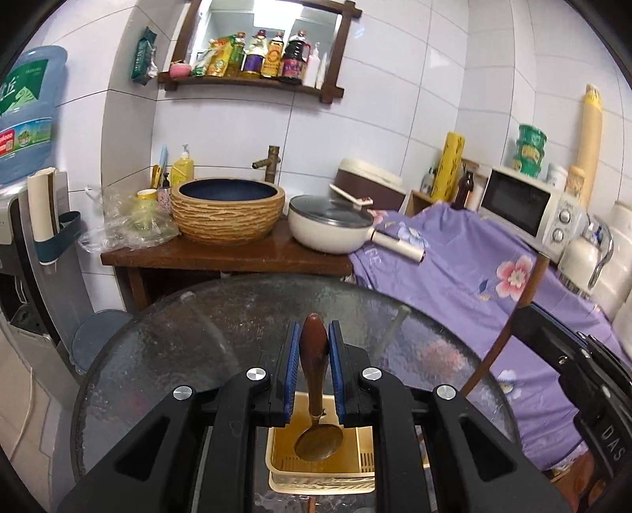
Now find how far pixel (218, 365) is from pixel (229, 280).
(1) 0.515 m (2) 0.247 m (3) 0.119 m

(2) 0.247 m

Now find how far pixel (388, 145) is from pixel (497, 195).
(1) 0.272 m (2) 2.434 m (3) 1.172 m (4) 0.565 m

(4) 0.565 m

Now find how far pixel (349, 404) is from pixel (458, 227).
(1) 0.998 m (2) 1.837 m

(1) 0.998 m

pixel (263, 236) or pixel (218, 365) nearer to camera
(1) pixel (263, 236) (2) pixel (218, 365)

(2) pixel (218, 365)

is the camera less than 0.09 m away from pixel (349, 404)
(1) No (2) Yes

(2) Yes

